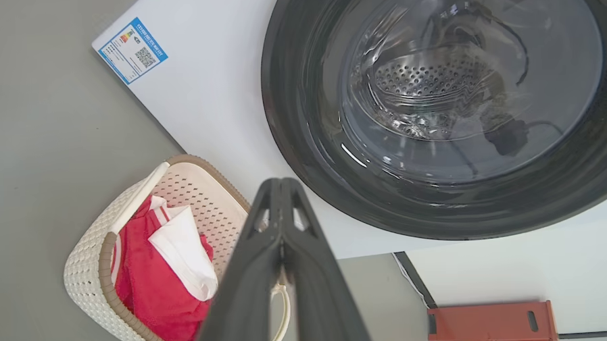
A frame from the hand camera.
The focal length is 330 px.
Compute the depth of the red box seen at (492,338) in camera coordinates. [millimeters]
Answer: 1349 mm
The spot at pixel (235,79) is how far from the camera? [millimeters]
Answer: 468 mm
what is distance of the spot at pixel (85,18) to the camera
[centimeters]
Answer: 50.3 cm
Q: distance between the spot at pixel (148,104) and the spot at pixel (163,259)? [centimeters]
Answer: 26.8 cm
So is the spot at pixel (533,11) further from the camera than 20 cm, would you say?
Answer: yes
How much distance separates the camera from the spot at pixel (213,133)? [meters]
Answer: 0.554 m
